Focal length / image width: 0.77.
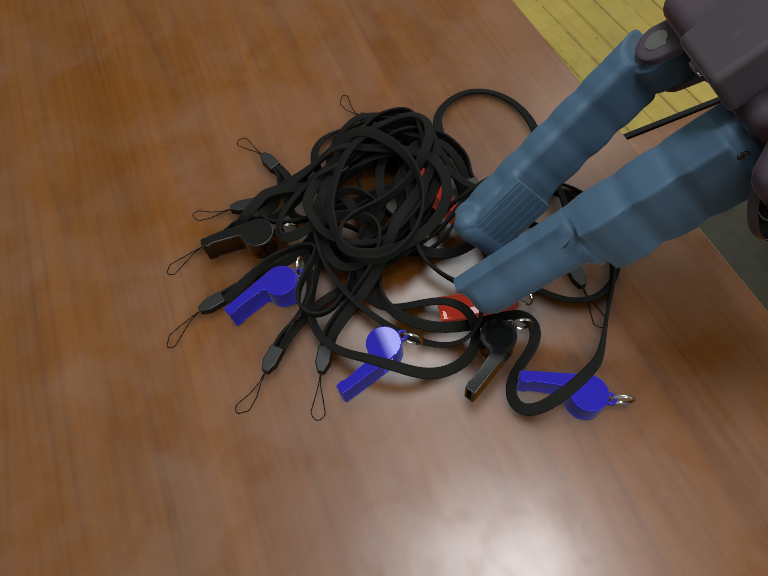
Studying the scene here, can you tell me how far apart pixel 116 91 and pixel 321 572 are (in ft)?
1.31

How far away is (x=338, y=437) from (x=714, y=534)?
20.1 centimetres

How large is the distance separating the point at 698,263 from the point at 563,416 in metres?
0.14

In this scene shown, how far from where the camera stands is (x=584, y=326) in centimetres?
35.9

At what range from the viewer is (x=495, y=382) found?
34.8 centimetres

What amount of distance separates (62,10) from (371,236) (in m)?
0.39

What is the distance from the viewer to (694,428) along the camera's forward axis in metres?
0.33

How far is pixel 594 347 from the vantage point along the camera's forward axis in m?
0.35

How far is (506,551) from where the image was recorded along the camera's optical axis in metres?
0.31

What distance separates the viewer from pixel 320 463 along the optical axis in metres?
0.33

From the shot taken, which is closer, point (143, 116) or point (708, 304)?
point (708, 304)

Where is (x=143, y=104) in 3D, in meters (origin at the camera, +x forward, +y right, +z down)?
(0.476, -0.192, -0.146)

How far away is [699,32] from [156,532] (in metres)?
0.35

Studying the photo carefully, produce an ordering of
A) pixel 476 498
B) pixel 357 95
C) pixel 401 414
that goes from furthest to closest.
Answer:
pixel 357 95, pixel 401 414, pixel 476 498

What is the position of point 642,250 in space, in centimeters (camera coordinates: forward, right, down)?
(28.1, 12.2, -1.8)

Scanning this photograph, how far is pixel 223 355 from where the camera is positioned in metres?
0.37

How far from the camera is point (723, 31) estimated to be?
223 mm

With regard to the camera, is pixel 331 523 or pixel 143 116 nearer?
pixel 331 523

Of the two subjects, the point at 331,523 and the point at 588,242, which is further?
the point at 331,523

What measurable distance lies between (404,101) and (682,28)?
0.22 metres

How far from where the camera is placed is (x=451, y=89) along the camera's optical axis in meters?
0.46

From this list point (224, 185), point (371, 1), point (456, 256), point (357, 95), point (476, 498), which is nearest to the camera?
point (476, 498)

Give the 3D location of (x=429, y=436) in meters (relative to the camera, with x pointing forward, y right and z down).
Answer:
(0.336, 0.026, 0.084)
